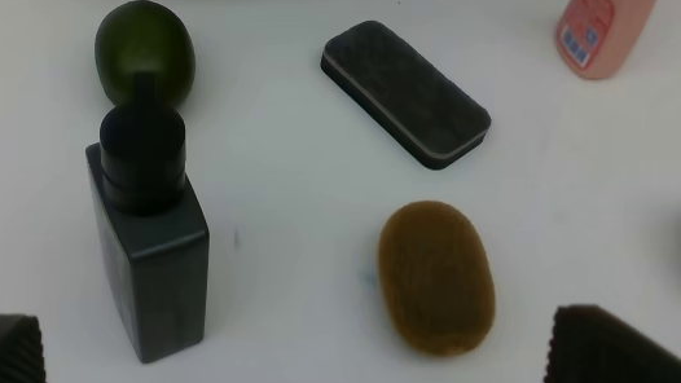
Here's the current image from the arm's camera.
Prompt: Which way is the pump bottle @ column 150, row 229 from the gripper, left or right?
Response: left

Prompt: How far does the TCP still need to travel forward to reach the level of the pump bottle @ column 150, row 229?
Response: 16.4 centimetres

